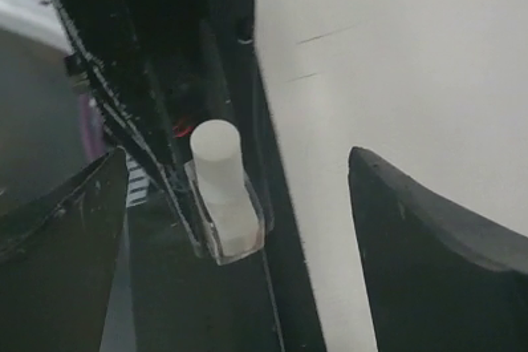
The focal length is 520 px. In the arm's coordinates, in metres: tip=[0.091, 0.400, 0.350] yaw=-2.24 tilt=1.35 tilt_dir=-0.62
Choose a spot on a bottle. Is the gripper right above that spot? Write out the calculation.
Bottle: at (226, 198)
Spot straight below the gripper: (335, 289)
Offset right in the image ≈ -0.011 m
Offset up in the image ≈ -0.002 m
Image right, in the arm's axes = (cos(yaw), sin(yaw)) = (cos(-2.24), sin(-2.24)) = (-0.620, -0.784)
Image up, in the arm's axes = (-sin(yaw), cos(yaw)) = (0.784, -0.620)
Move = offset right × image right + offset up × image up = -0.011 × (-0.620, -0.784) + (-0.002) × (0.784, -0.620) = (0.005, 0.010) m
Goal = tip + move = (0.091, 0.400) + (0.005, 0.010) = (0.096, 0.410) m
Distance to move = √(0.005² + 0.010²) = 0.011 m
Lined up (within 0.02 m)? 0.011 < 0.02, so yes
